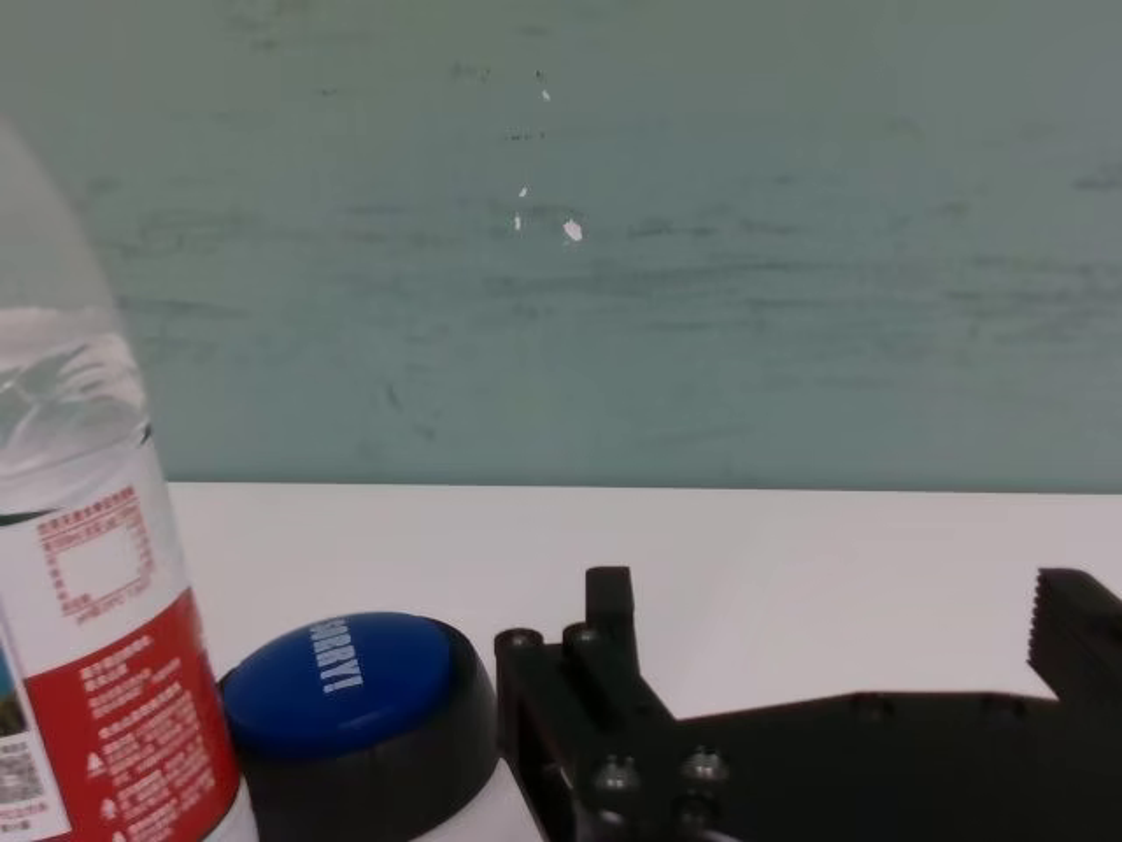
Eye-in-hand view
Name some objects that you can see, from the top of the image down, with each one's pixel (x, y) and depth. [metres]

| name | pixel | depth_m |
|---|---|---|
| blue and black button | [377, 727] | 0.278 |
| clear plastic water bottle | [113, 728] | 0.216 |

